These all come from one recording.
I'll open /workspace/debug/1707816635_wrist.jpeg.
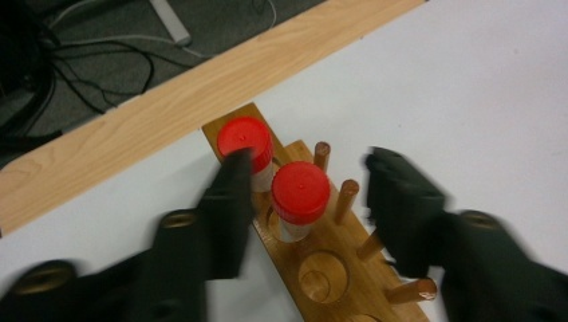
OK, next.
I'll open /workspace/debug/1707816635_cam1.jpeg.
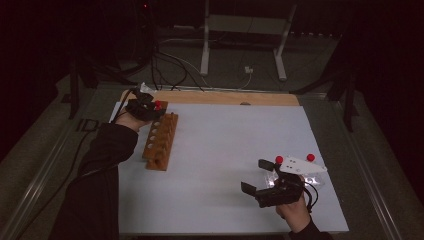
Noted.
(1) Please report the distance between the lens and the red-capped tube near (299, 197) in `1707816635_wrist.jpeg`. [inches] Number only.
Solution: 3.8
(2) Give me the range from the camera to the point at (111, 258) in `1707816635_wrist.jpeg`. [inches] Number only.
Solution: 8.9
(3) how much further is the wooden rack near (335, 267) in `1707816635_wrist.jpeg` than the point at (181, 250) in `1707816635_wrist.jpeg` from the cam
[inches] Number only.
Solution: 2.8
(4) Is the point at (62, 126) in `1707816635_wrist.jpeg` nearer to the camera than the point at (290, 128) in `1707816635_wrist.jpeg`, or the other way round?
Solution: point at (290, 128) in `1707816635_wrist.jpeg`
